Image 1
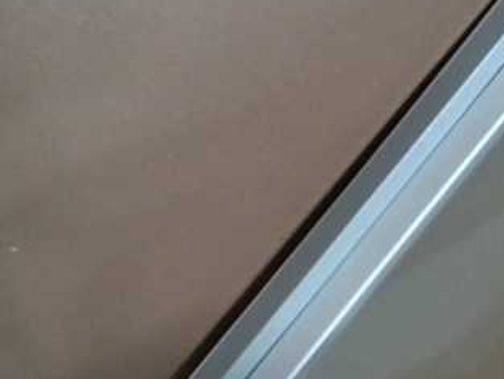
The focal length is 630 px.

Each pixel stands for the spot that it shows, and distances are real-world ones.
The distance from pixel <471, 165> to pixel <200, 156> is 76mm.
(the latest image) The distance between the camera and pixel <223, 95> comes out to 157mm.
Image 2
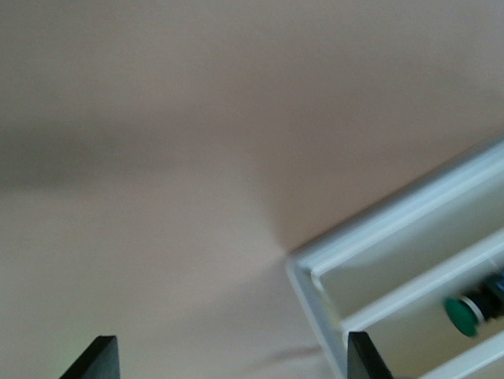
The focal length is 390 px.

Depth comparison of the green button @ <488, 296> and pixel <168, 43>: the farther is the green button @ <488, 296>.
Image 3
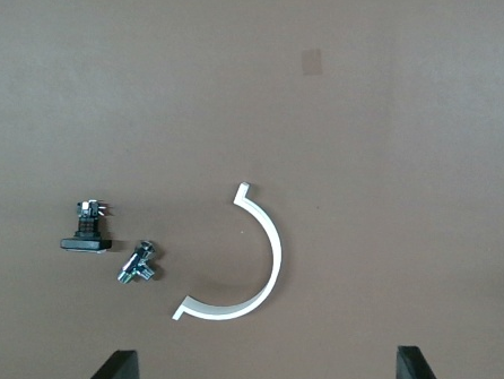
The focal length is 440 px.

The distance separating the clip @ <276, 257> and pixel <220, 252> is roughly 74mm.
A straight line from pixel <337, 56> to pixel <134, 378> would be 449mm long.
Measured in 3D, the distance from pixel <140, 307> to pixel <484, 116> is 497mm.
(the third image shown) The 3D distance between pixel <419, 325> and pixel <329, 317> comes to 115mm.
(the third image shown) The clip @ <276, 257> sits 546mm from the camera.
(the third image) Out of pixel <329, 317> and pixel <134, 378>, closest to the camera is pixel <134, 378>.
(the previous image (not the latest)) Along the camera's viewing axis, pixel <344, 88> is 280mm out.
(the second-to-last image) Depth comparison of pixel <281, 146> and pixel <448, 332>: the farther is pixel <448, 332>.
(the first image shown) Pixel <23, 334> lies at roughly 157mm from the camera.
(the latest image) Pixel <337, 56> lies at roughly 515mm from the camera.
